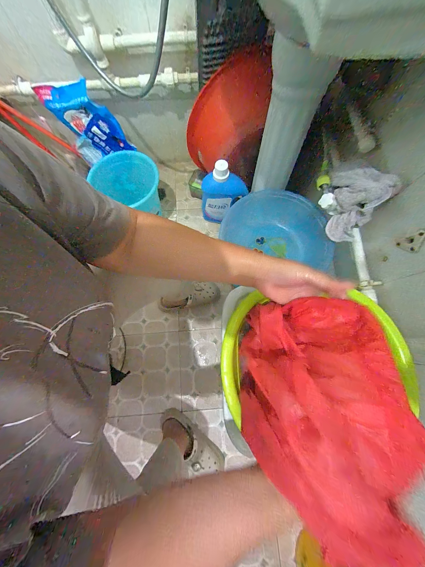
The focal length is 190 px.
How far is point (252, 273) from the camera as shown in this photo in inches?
11.84

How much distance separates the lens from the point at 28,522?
155 millimetres

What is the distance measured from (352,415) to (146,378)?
0.761 m

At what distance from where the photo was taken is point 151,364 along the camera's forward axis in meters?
0.786

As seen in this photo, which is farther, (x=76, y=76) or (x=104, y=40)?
(x=76, y=76)

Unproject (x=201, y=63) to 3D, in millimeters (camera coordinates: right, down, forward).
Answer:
(-37, -709, 614)

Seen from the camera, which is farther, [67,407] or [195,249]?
[195,249]

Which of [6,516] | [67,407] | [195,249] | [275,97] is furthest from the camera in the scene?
[275,97]

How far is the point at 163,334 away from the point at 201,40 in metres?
0.983

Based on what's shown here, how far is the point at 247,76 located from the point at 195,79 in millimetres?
250

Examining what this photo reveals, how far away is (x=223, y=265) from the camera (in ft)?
0.999

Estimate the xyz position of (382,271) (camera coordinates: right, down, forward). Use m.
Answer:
(0.442, -0.030, 0.502)

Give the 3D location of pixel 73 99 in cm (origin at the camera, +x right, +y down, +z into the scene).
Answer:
(-46.9, -61.5, 63.4)

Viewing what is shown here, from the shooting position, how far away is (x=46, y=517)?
0.165 metres

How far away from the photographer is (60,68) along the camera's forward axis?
65.7 cm

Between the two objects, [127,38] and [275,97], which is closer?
[275,97]

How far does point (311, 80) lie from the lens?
16.25 inches

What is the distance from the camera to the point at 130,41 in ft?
1.920

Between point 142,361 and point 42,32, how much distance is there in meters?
1.119

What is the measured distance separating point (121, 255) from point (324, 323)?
12.07 inches

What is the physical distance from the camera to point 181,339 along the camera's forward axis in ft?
2.642

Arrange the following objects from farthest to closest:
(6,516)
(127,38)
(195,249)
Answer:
(127,38) > (195,249) > (6,516)
